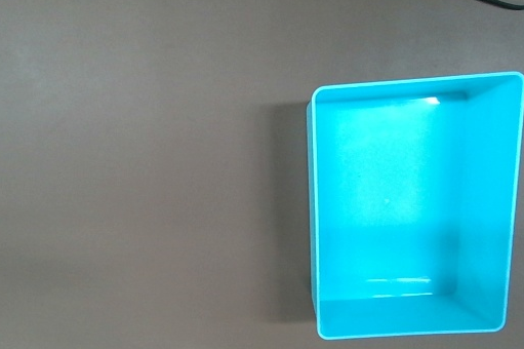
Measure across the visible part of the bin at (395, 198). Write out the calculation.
Physical span ≈ 24.6 cm
Edges: (310, 209), (515, 202)
Span in pixels = √((515 − 310)² + (209 − 202)²) = 205 px
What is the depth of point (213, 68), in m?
0.552
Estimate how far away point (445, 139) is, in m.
0.559
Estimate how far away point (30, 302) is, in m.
0.644
